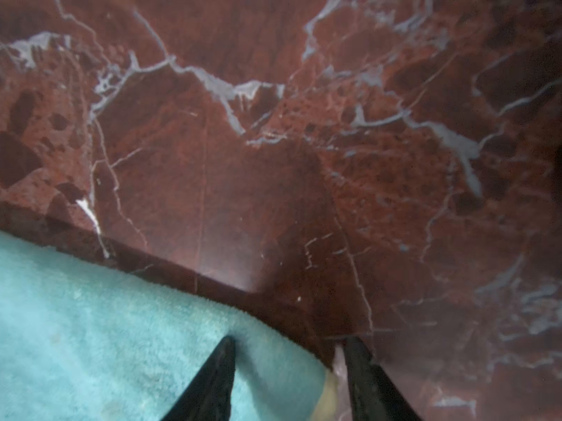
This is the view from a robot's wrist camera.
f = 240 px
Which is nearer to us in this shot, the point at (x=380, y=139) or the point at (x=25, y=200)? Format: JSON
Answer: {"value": "point at (x=380, y=139)"}
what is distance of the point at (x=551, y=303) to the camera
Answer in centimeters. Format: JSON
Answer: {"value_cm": 8.2}
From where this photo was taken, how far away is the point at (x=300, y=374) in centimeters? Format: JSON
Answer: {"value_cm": 9.3}
